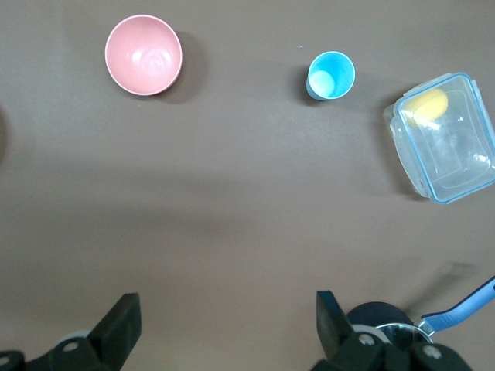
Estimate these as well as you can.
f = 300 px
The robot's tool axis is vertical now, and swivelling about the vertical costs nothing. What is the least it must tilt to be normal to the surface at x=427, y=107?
9°
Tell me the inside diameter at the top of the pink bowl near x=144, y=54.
4.9 in
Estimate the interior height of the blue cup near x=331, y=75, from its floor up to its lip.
2.7 in
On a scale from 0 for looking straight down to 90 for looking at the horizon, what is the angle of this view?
7°
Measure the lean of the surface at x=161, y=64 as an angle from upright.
85°
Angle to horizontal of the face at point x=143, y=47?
23°
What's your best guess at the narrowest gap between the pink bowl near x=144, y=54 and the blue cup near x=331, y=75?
8.8 in
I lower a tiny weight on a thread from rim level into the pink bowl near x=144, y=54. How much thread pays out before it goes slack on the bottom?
1.4 in
